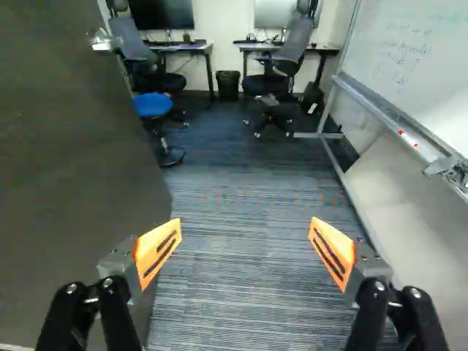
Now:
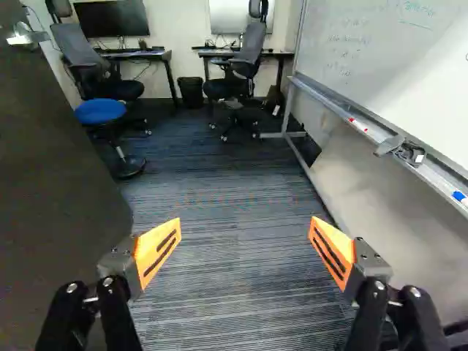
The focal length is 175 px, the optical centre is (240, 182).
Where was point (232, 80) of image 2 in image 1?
[271, 76]
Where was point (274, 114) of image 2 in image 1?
[310, 112]
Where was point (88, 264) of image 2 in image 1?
hidden
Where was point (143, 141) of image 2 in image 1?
[181, 132]
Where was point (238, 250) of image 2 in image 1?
[267, 247]
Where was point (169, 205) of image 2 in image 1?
[203, 196]
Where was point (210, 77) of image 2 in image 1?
[248, 72]
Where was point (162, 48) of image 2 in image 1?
[204, 41]
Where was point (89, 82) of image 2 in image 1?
[139, 74]
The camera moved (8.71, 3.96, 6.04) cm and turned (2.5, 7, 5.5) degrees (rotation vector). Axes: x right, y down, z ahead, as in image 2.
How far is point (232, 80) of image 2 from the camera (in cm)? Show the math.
Same point in image 1: (271, 76)
Lens distortion: small
Without the rotation = (271, 76) rotated by (-2.5, -7, -5.5) degrees = (239, 86)
Parallax in x = 239 - 232 = 7 px, too small to triangulate
Estimated depth ≈ 193.0 cm
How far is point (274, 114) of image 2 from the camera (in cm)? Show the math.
Same point in image 1: (310, 112)
Lens distortion: small
Without the rotation = (310, 112) rotated by (-2.5, -7, -5.5) degrees = (279, 118)
Parallax in x = 279 - 274 = 5 px, too small to triangulate
Estimated depth ≈ 253.3 cm
